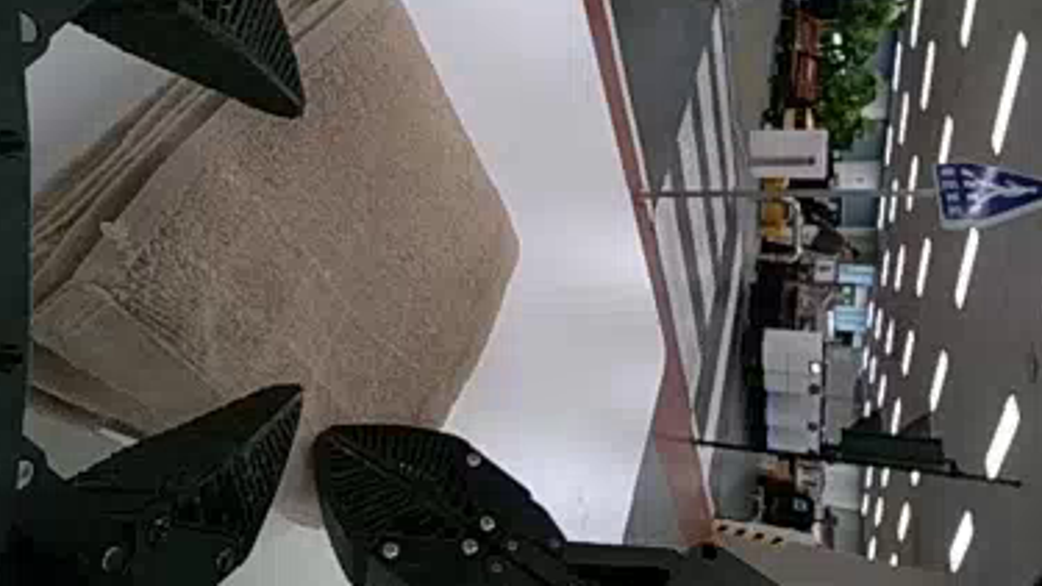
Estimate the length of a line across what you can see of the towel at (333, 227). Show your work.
Physical size: about 18.2 cm
Edge pixels: (108, 419), (457, 122)
Apparent size = sqrt((457 - 108)^2 + (419 - 122)^2) = 458 px
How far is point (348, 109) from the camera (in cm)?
23.3
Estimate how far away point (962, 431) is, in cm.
563.6
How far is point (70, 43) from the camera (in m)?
0.183
